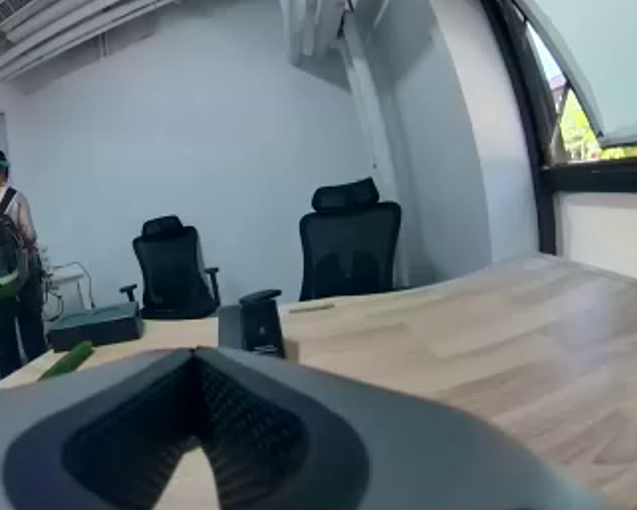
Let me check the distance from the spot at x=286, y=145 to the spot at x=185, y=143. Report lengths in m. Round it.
0.8 m

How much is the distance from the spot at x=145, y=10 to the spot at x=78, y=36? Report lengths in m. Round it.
0.6 m

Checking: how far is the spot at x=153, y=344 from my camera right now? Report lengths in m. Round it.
0.6 m

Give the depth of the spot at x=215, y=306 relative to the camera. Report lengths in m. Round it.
1.7 m

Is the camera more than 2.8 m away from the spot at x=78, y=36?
nope

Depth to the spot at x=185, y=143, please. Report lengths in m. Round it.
1.9 m

